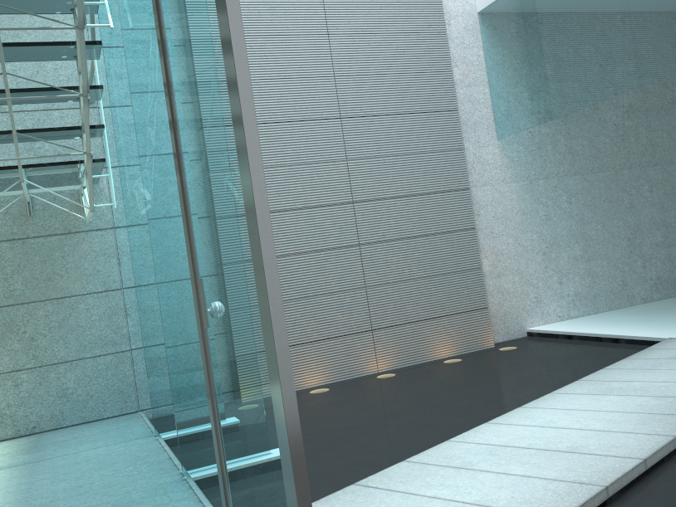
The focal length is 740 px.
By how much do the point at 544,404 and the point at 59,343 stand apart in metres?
3.04

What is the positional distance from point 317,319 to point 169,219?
271cm

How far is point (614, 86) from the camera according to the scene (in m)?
4.67

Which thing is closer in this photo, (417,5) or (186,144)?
(186,144)

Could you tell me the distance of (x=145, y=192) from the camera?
3075 millimetres

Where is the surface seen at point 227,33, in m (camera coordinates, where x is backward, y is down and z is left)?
(-1.46, -0.44, 0.22)

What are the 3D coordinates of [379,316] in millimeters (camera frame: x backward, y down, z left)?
(-5331, 455, -298)

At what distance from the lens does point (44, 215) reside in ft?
15.6

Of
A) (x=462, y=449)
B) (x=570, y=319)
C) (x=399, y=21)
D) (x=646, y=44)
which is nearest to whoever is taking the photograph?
(x=462, y=449)

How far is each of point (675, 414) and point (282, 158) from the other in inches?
124

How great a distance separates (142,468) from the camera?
11.1 feet

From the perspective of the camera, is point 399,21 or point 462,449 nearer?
point 462,449

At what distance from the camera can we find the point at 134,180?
11.2 ft

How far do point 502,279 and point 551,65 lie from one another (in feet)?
5.71

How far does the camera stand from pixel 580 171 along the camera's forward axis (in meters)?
6.27

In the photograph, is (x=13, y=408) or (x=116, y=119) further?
(x=13, y=408)

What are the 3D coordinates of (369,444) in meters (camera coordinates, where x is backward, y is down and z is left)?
(-3.39, 0.87, -0.15)

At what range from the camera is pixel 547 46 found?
5.24 meters

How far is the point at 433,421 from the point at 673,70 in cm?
250

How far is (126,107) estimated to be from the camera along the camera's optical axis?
332 cm

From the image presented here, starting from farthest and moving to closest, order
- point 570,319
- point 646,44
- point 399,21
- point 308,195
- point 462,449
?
point 570,319 > point 399,21 > point 308,195 > point 646,44 > point 462,449

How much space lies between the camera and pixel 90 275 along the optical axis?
4.83 m

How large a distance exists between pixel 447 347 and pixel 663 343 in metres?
1.62
